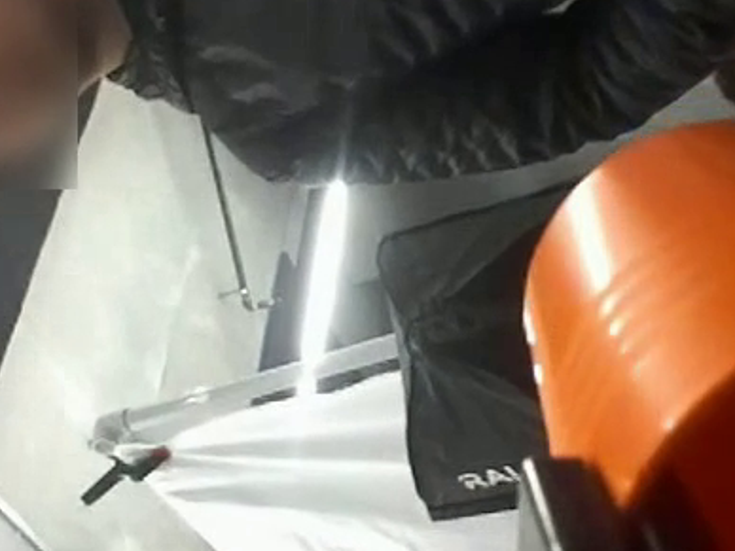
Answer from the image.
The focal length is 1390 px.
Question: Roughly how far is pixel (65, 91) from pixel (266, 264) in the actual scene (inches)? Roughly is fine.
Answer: 160 in.

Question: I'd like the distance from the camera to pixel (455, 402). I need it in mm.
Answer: 1589 mm.

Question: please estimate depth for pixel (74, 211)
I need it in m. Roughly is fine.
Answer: 4.32 m.

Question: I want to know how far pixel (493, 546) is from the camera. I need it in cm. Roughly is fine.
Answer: 194 cm.

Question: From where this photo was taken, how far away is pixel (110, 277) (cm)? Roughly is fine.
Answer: 442 cm.

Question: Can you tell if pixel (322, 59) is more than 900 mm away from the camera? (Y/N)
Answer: Y.

